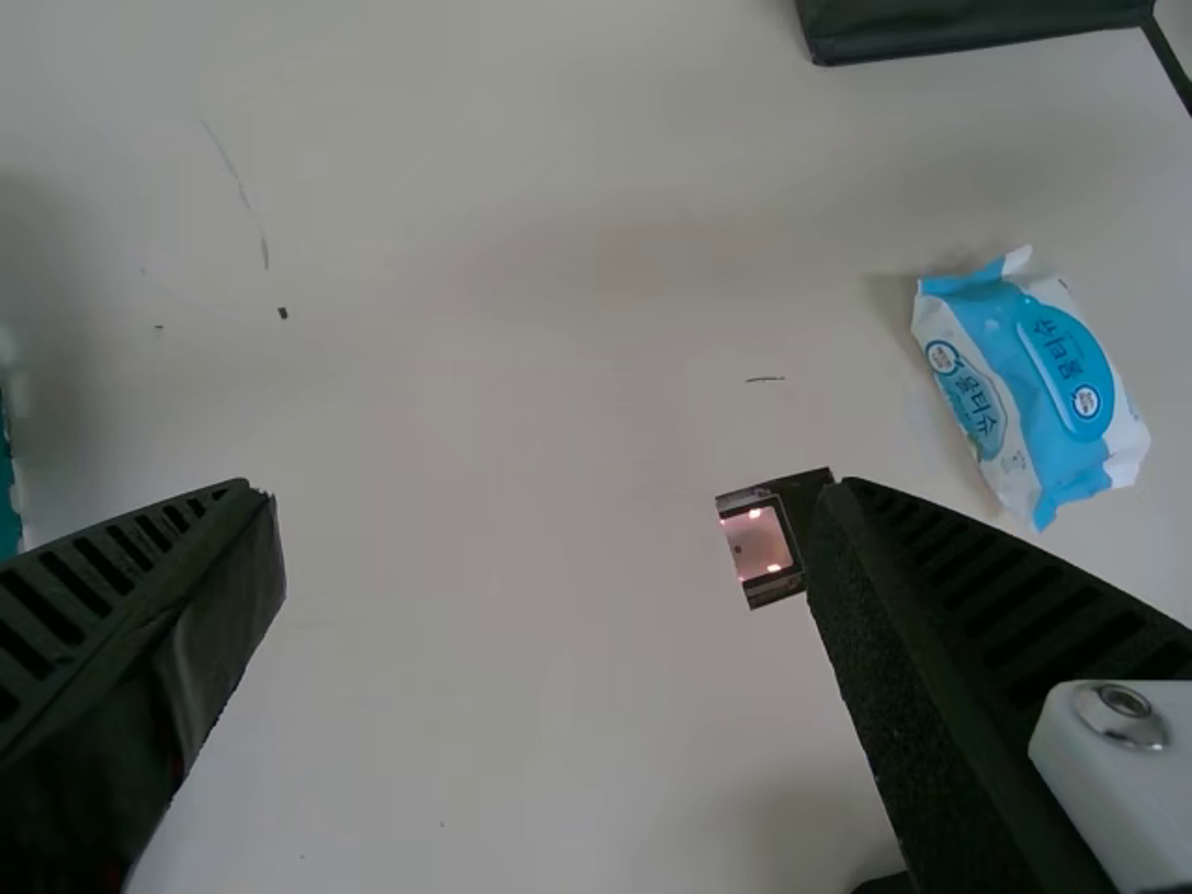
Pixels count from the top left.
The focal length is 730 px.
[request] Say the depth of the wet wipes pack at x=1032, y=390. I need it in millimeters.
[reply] 367 millimeters
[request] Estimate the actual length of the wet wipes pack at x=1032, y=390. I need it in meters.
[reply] 0.134 meters
